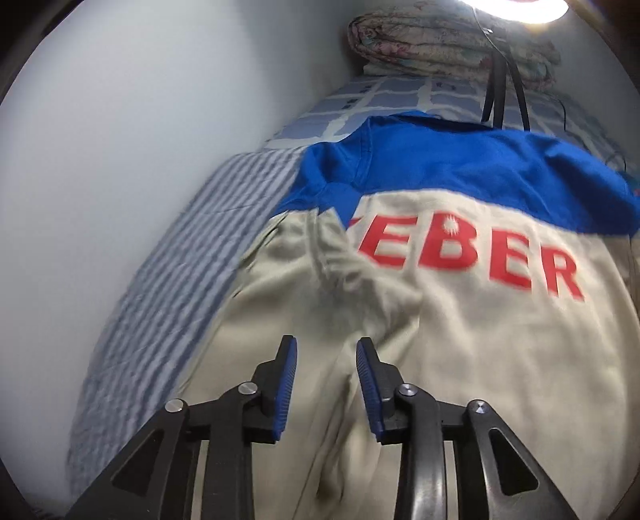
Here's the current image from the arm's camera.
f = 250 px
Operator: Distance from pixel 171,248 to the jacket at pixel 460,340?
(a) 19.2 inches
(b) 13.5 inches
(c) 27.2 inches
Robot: (b)
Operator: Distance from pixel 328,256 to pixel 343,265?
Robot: 0.7 inches
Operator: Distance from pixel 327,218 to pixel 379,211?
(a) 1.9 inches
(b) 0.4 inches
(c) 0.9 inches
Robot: (a)
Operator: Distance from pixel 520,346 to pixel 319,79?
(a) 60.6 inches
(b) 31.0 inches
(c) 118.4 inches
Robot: (b)
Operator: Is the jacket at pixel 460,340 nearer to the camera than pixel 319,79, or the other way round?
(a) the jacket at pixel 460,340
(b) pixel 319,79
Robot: (a)
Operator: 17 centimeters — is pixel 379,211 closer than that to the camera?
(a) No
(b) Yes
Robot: (a)
